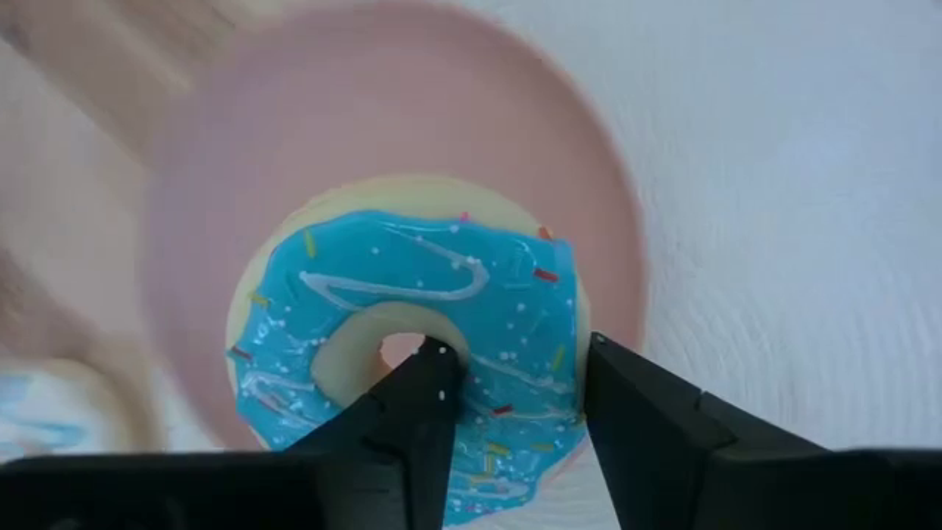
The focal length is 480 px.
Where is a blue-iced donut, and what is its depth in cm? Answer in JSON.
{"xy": [414, 255], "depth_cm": 8.8}
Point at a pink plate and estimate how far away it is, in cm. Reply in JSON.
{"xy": [384, 89], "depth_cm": 17.9}
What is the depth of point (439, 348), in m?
0.10
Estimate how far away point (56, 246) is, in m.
0.23
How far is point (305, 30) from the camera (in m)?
0.17
